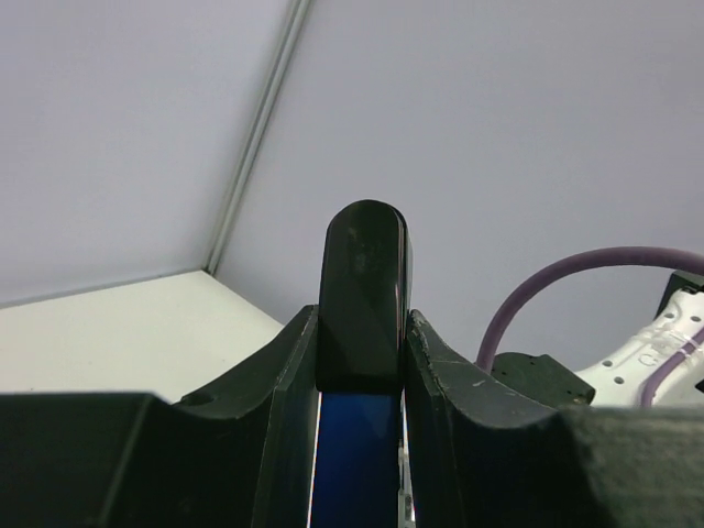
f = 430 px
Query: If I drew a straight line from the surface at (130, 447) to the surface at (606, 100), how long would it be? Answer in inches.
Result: 32.0
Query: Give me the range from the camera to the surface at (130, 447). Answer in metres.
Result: 0.033
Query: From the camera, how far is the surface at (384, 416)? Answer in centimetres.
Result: 11.8
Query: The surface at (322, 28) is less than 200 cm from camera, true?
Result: yep
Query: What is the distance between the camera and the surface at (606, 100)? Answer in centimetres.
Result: 67.6
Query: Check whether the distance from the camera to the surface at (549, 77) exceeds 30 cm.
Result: yep
